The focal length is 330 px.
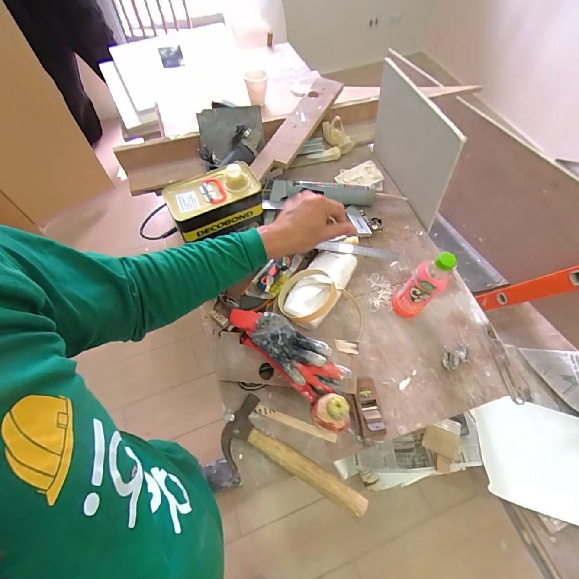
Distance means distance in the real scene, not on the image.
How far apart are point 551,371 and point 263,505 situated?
1.353 metres

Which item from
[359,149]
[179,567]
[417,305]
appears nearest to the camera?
[179,567]

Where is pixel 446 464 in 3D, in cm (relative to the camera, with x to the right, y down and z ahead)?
(51.0, 56.9, 106.6)

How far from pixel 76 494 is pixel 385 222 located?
85.7 centimetres

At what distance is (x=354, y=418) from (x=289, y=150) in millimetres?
655

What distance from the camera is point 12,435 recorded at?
0.622 ft

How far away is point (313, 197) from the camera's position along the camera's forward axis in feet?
1.648

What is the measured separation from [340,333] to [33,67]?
5.302 feet

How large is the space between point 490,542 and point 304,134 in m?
1.541

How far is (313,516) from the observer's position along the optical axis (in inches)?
46.90

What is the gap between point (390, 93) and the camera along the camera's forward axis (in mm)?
851

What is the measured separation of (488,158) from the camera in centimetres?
135.1

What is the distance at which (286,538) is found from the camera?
117.6cm

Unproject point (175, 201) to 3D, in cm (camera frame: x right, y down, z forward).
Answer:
(-20.4, -15.7, 58.8)

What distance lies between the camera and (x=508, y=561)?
1170 mm

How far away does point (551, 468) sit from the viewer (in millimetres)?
1277

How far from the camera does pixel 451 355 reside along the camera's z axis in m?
0.693

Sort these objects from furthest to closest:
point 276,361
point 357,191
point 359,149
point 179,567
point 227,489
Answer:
point 227,489, point 359,149, point 357,191, point 276,361, point 179,567

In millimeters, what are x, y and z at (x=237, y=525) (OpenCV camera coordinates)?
(-189, 861, 1202)

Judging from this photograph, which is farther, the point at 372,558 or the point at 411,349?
the point at 372,558

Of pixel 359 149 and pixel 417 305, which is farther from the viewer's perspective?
pixel 359 149

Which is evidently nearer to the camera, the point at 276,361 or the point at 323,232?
the point at 323,232

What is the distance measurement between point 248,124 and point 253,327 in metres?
0.642
